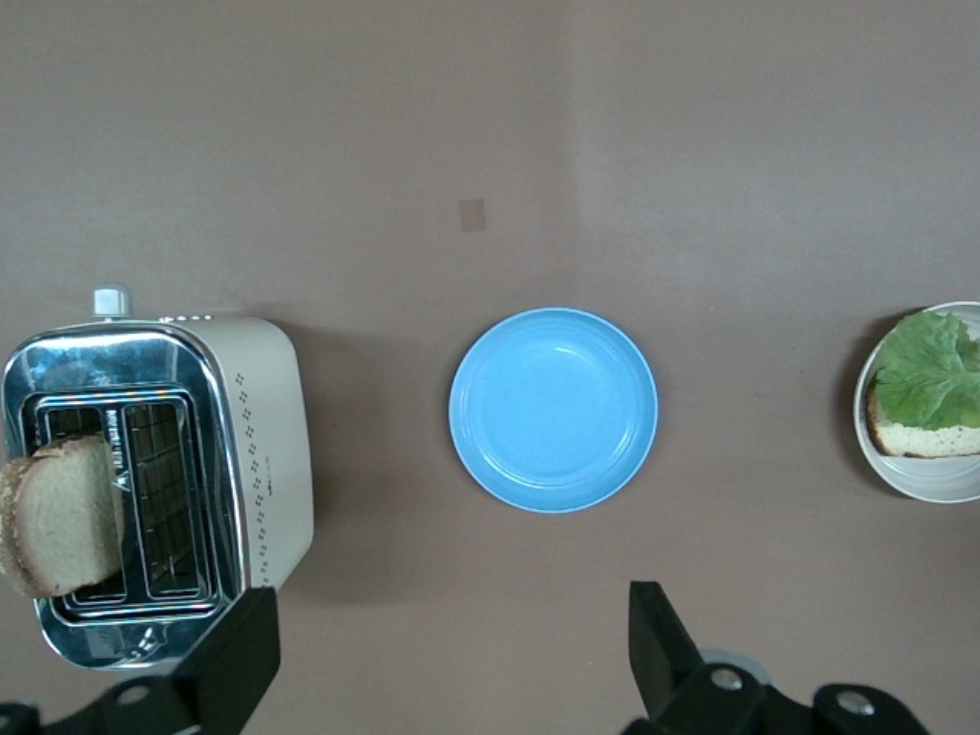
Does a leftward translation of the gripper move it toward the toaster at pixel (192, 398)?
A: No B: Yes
B
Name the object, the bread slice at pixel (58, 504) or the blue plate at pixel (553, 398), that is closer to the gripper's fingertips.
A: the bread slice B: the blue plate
A
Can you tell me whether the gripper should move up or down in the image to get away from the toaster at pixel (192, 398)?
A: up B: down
B
